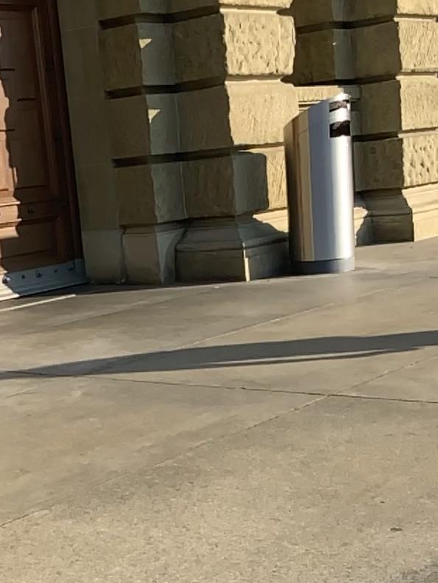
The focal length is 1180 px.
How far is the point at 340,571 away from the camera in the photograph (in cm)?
270

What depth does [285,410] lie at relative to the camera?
426 cm

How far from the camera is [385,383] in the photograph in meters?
4.53

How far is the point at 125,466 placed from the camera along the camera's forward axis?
3.67m

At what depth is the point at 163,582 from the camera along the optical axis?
8.87ft
